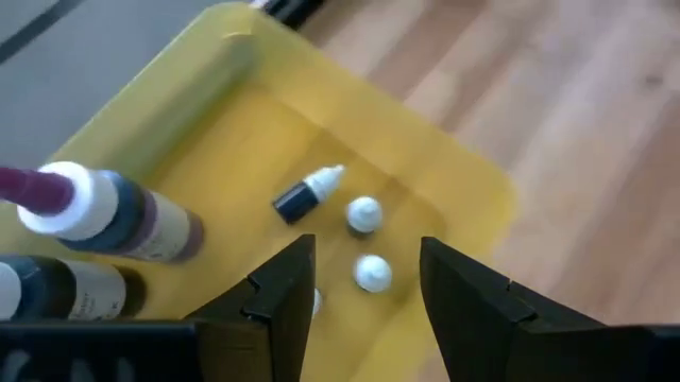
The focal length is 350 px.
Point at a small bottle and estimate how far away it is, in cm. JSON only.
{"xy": [83, 206], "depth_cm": 11.9}
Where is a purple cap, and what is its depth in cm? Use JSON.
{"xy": [38, 190], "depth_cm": 10.9}
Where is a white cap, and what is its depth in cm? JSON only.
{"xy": [364, 210], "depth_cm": 17.1}
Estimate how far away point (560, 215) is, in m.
0.22
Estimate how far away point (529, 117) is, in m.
0.24
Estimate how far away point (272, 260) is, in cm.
8.6
